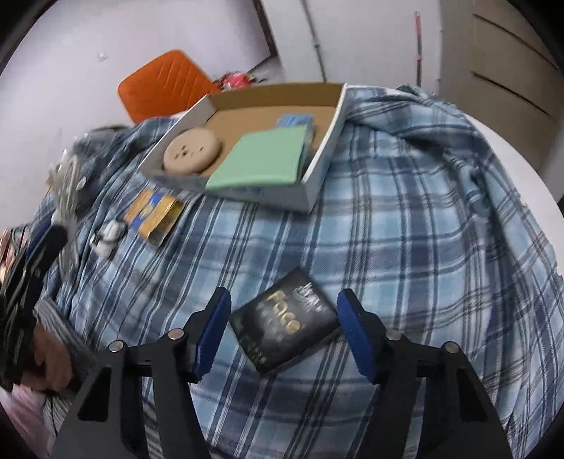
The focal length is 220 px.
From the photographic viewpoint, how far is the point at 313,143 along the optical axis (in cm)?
22.7

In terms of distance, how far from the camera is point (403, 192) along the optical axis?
17.2 cm

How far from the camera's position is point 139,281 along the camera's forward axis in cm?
19.2

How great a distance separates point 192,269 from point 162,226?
0.062 m

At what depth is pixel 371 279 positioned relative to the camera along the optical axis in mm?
144

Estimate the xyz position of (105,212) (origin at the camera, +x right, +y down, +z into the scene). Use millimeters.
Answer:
(-300, -41, 280)

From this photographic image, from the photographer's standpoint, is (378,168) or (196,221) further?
(196,221)

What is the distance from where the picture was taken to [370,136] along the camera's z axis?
8.62 inches

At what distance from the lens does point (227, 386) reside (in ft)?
0.415

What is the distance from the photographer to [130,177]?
30.6 cm

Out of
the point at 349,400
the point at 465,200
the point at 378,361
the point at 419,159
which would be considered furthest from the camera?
the point at 419,159

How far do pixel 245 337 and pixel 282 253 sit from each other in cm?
7.3

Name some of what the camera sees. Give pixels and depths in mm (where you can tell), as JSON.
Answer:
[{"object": "cardboard box", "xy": [317, 184], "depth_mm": 178}, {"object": "black packet", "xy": [286, 327], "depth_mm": 122}, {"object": "round bench", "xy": [522, 170]}]

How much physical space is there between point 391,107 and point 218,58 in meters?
2.917

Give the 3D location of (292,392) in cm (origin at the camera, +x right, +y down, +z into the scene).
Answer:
(0.8, 10.3, 11.7)

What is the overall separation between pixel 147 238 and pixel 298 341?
0.586 ft

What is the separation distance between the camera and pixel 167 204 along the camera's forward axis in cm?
20.8

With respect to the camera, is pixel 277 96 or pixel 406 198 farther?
pixel 277 96
